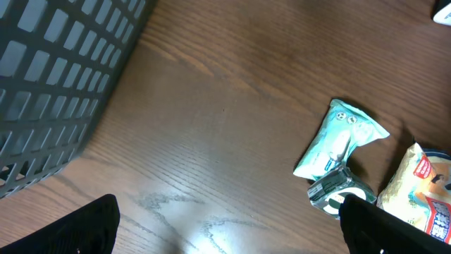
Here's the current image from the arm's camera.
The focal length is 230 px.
Looking at the image, is the green packet at (340, 183) situated on the gripper's left or right? -> Right
Looking at the image, is the teal packet at (349, 130) situated on the gripper's left or right? -> Right
Looking at the image, is the grey basket at (68, 38) situated on the gripper's left or right? -> Left
Distance the end effector must still advance to draw level with the grey basket at (68, 38)? Measure in centimeters. No need to be exact. -> 14cm
What is the remaining forward travel for the fingers to reach the teal packet at (349, 130)? Measure in centimeters. No need to be exact. -> 21cm
